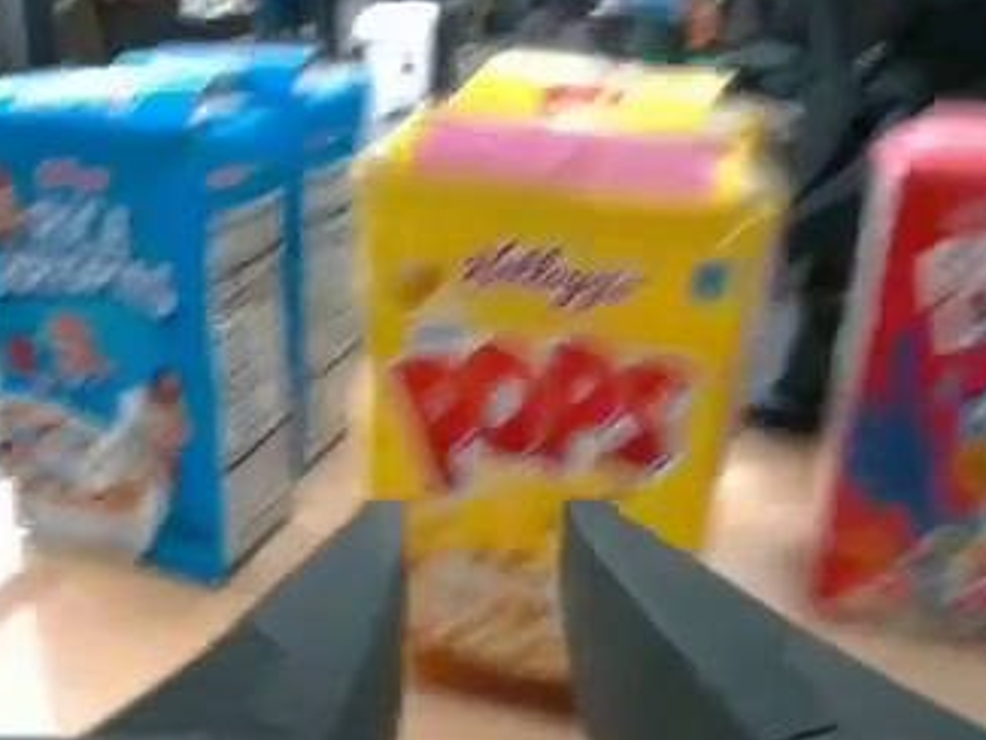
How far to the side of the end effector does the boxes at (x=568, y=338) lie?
Close to 0.021 meters right.

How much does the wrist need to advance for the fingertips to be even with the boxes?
About 0.086 meters along the axis.

